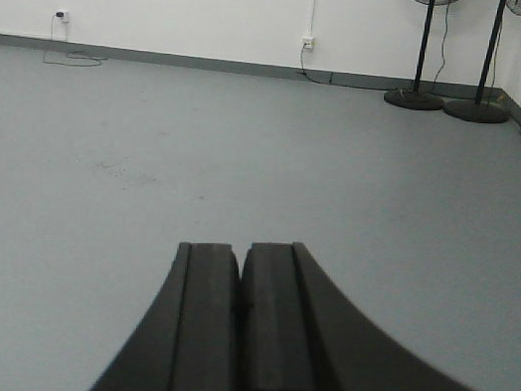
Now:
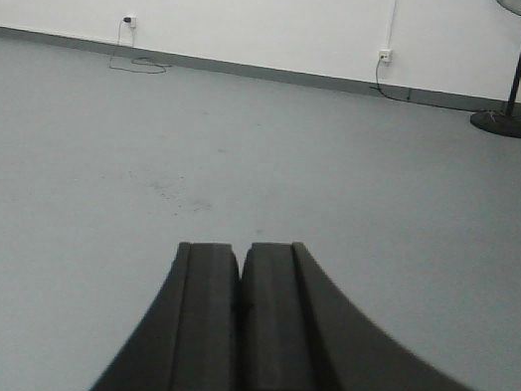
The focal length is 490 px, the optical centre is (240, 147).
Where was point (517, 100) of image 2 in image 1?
[422, 78]
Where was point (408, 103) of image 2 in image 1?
[330, 86]
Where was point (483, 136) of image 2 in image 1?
[395, 111]
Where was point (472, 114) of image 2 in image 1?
[385, 93]
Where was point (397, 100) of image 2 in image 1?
[320, 83]
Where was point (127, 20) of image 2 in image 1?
[60, 15]
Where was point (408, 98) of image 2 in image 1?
[330, 81]
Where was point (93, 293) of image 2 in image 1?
[55, 257]
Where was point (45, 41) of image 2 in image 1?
out of view
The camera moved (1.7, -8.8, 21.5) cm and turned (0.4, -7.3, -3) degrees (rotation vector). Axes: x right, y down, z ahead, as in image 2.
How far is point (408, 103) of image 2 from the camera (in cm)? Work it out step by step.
In image 1: (330, 86)
Lens distortion: small
Corrected for the turn = (330, 86) rotated by (-0.4, 7.3, 3) degrees = (399, 94)
Shift in x = 399 - 408 = -9 px, too small to triangulate
Depth ≈ 341.7 cm
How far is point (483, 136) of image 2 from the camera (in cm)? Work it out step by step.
In image 1: (395, 111)
Lens distortion: small
Corrected for the turn = (395, 111) rotated by (-0.4, 7.3, 3) degrees = (469, 123)
Shift in x = 469 - 483 = -14 px
Pixels from centre = 469 - 240 = 229 px
Depth = (focal length × move right - pixels from centre × move ahead) / shift = (490 × 1.7 - 229 × 21.5) / (-14) = (833 - 4923.5) / (-14) = -4090.5 / (-14) = 292.2 cm
